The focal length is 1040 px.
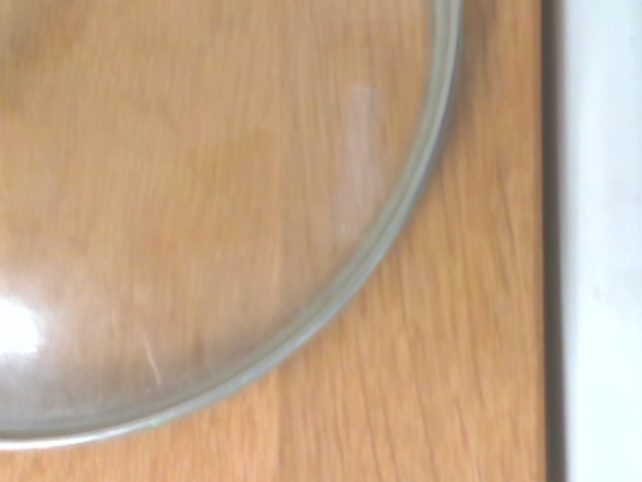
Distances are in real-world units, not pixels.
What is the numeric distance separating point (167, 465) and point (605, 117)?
0.111 metres

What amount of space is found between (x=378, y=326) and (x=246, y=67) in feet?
0.191

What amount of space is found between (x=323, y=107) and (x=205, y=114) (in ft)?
0.078

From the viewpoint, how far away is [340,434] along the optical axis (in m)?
0.204

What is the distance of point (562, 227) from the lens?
208 mm

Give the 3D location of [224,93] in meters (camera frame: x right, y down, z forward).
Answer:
(-0.019, -0.029, 0.210)

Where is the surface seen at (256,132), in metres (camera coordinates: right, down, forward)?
(-0.013, -0.022, 0.210)

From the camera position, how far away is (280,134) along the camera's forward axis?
20.9cm

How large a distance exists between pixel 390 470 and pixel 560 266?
0.174 feet

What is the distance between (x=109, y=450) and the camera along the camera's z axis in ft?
0.676

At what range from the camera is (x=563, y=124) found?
209mm

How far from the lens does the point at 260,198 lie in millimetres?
209

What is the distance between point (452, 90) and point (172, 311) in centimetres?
7.1

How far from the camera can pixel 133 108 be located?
8.31 inches

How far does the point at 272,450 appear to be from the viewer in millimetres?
204

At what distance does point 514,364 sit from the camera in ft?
0.667

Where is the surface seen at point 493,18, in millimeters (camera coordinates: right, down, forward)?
(34, -45, 208)
